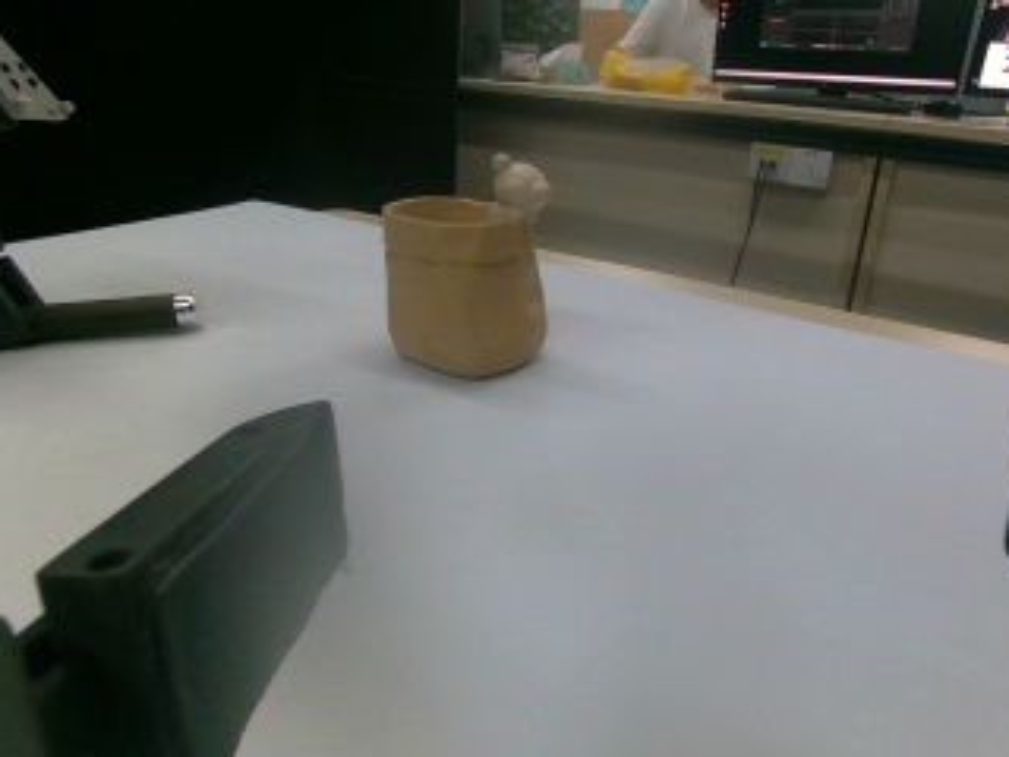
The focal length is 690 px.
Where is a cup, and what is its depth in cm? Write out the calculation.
Location: (465, 285)
Endpoints: (390, 290), (541, 282)
Span in pixels = √((541 - 390)² + (290 - 282)²) = 151 px
Actual span ≈ 7.6 cm
Depth = focal length · actual span / span in pixels = 690 · 7.6 / 151 = 34.7 cm
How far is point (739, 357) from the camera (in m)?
0.392
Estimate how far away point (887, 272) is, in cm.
146.8
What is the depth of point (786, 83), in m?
1.757
